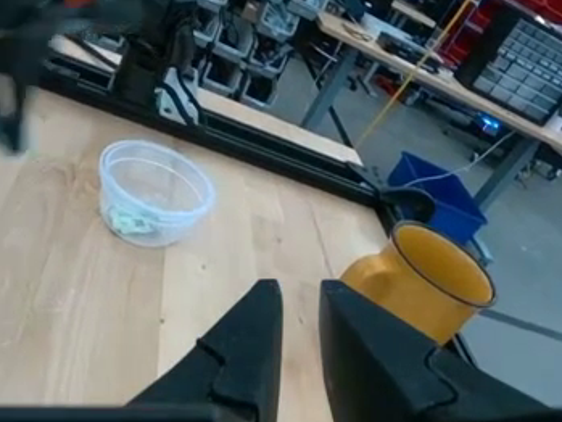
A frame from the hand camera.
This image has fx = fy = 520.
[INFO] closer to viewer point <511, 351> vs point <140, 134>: Point <140, 134>
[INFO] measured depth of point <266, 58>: 2.24 meters
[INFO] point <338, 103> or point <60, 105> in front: Point <60, 105>
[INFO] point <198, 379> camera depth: 0.06 meters
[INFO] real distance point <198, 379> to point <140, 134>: 0.57 meters
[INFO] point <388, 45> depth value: 2.35 meters
